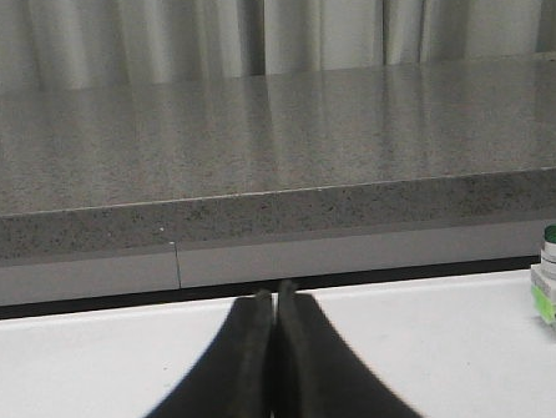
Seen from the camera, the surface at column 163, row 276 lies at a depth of 21.6 in.
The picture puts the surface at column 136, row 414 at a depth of 16.3 in.
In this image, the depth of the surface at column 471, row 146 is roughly 23.0 in.
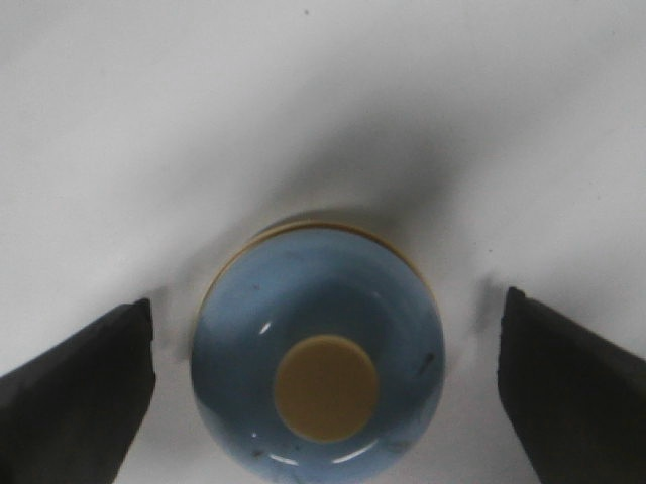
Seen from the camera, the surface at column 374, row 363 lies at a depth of 3.9 in.
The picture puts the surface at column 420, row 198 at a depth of 5.5 in.
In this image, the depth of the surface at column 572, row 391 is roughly 3.2 in.
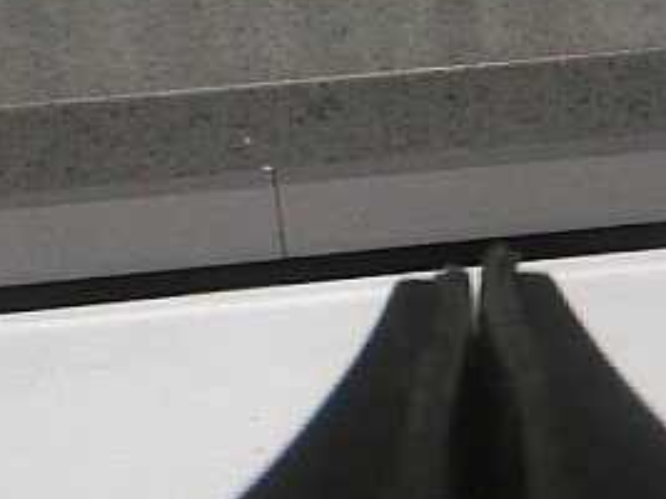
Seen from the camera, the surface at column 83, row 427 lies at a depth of 19.1 in.
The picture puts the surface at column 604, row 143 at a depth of 20.7 in.
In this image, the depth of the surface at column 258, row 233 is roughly 22.1 in.
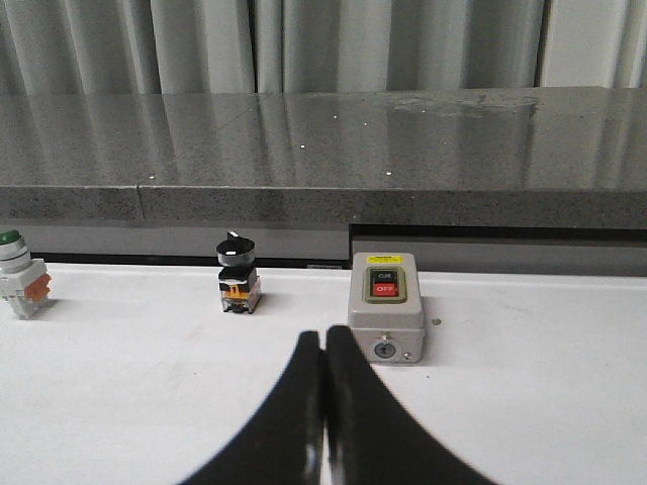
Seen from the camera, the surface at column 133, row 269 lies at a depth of 22.0 in.
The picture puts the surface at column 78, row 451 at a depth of 13.0 in.
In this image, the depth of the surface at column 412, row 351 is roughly 15.2 in.
